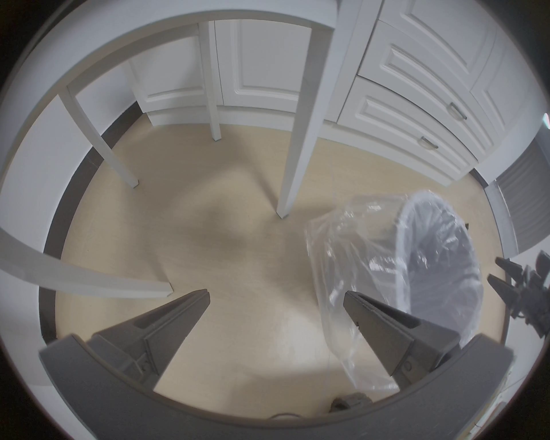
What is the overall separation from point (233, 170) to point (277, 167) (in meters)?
0.132

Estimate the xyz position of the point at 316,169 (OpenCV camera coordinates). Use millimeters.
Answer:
(133, -163, 452)

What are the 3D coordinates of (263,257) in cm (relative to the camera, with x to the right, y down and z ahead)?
(-2.6, 8.4, 33.0)

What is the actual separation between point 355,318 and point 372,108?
0.577 m

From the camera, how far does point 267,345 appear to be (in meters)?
0.254

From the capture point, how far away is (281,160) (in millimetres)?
453

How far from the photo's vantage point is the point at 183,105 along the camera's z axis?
418 millimetres

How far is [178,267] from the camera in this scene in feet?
0.982

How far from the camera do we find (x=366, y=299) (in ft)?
0.246

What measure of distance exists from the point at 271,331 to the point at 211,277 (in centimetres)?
17.4

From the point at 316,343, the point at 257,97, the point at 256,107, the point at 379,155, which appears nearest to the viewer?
the point at 316,343

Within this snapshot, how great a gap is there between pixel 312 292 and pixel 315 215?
0.632 feet

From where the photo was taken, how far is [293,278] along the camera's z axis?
12.46 inches

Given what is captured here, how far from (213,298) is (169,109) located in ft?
2.318

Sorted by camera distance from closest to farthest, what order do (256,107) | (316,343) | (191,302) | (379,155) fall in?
(191,302) → (316,343) → (256,107) → (379,155)

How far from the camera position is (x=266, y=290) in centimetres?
30.2

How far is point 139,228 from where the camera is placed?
323 mm

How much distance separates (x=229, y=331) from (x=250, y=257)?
0.169m

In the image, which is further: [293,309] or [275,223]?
[275,223]

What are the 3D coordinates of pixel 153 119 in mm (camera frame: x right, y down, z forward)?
(-552, -458, 472)

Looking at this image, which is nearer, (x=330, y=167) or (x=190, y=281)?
(x=190, y=281)

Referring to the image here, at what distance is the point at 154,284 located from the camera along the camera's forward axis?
8.90 inches

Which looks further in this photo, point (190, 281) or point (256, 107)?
point (256, 107)
